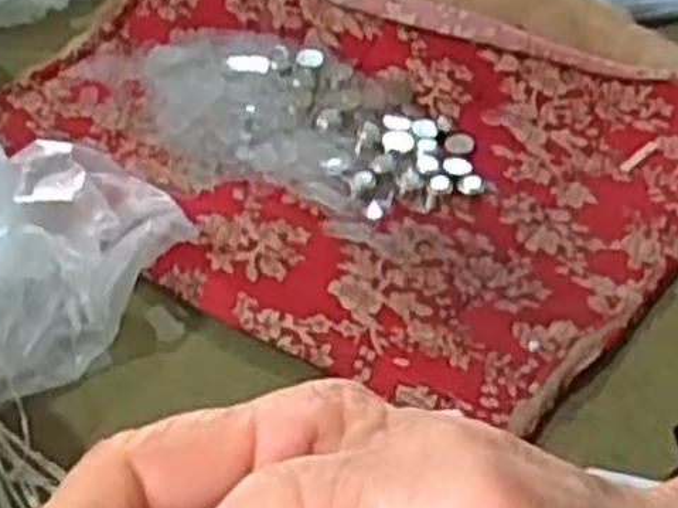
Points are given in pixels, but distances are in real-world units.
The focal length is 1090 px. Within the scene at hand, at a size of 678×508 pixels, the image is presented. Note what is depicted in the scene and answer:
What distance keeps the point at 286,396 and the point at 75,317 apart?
0.507 ft

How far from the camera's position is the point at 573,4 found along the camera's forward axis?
464mm

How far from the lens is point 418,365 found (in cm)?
34.9

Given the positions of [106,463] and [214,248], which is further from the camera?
[214,248]

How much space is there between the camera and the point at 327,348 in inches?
13.97

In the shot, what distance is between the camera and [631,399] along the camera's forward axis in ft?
1.15

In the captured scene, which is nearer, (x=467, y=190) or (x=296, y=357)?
(x=296, y=357)

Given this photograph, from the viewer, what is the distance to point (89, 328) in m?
0.34

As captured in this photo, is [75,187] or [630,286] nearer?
[75,187]

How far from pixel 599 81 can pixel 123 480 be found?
325mm

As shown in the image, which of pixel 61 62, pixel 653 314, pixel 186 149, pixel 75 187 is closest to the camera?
pixel 75 187

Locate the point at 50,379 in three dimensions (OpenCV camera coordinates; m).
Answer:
(-0.091, 0.040, 0.346)

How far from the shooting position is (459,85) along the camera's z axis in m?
0.45

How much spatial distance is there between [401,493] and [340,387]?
0.133ft

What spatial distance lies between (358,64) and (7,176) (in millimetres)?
182

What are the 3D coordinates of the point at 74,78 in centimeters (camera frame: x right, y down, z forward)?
(-11.2, -7.4, 46.0)

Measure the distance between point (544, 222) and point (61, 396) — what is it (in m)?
0.18

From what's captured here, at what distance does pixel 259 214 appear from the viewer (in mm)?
399

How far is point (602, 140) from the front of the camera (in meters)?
0.44

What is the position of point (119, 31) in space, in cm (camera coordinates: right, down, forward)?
(-9.7, -9.9, 48.4)

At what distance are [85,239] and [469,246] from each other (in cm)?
13.8

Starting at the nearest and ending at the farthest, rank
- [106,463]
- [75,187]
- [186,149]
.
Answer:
[106,463]
[75,187]
[186,149]

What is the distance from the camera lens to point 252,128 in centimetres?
43.0
